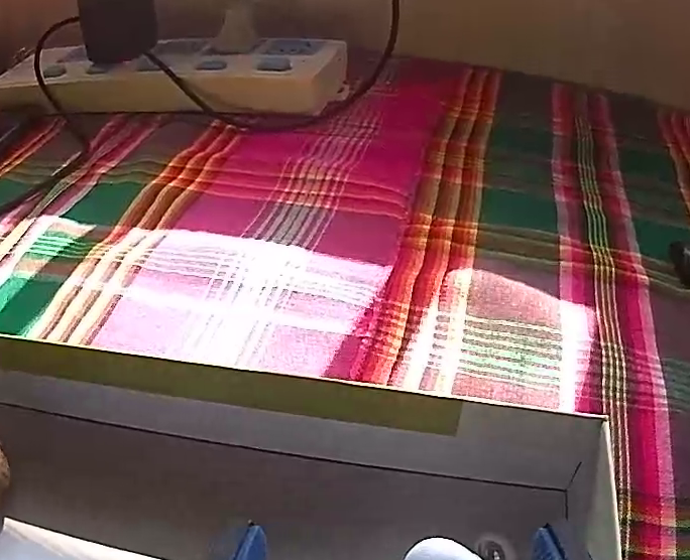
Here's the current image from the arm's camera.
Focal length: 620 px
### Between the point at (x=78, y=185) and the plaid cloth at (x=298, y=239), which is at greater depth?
point at (x=78, y=185)

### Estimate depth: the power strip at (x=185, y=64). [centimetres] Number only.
37.0

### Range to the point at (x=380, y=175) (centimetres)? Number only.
30.3

